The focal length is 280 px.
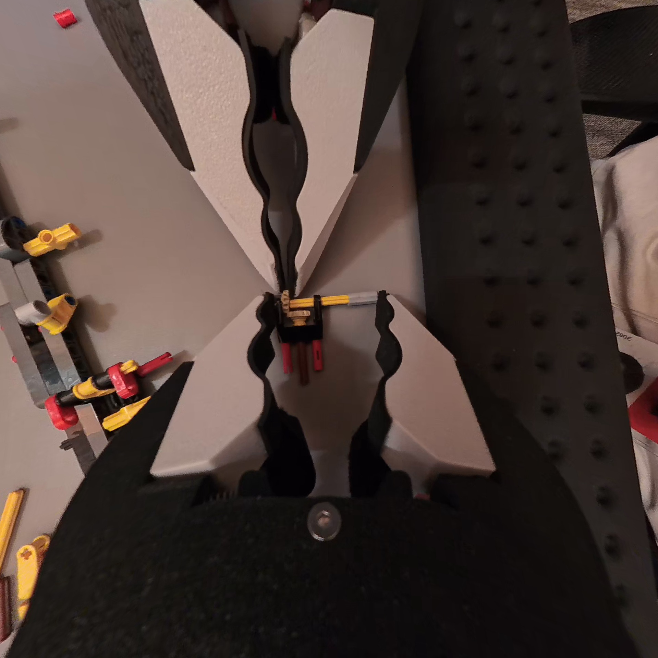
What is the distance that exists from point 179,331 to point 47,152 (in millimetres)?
125

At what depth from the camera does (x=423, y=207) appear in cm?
15.6

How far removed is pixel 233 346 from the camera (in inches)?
3.89

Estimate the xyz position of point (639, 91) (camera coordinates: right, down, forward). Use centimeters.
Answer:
(23.6, -18.1, 21.0)

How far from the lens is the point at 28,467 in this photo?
0.133 meters

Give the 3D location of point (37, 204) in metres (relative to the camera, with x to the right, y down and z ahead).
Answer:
(-0.158, -0.067, 0.149)

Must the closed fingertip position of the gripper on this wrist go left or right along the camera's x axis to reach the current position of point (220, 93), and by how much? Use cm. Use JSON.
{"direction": "left", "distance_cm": 3.4}

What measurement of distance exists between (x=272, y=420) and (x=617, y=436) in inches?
6.68

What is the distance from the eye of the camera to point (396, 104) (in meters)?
0.172

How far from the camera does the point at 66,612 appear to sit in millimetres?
42

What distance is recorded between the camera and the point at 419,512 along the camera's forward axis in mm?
51

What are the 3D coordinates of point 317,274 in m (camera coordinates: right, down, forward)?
(-0.007, -0.031, 0.156)

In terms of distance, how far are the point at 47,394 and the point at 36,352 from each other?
0.84 inches

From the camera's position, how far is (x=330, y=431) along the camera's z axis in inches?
5.76

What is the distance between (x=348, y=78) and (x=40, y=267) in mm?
168

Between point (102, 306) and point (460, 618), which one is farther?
point (102, 306)

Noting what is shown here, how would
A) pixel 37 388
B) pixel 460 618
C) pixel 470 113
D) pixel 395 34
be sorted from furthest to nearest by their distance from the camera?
1. pixel 470 113
2. pixel 37 388
3. pixel 395 34
4. pixel 460 618

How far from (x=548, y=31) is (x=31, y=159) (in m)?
0.303

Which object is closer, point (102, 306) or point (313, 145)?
point (313, 145)

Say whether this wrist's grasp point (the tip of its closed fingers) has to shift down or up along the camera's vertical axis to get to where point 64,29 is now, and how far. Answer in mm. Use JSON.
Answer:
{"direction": "up", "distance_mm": 161}

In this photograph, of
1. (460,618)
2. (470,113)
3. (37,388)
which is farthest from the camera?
(470,113)

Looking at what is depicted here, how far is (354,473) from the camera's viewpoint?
0.144m

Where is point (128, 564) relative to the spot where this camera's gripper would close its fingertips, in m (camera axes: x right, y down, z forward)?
(-0.032, 0.053, -0.108)

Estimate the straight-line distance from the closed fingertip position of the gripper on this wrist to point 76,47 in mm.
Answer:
210

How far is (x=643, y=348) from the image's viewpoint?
176 mm

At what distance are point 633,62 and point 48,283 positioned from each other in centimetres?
42.1

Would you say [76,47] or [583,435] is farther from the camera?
[76,47]
